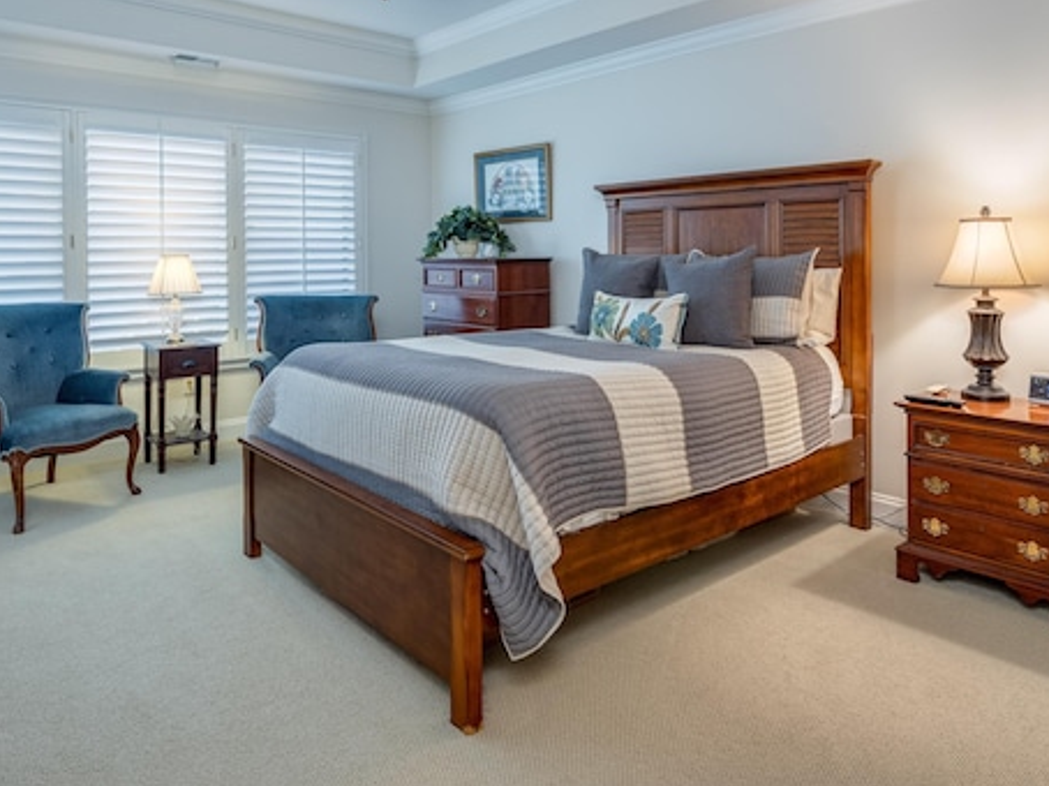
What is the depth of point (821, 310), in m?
3.686
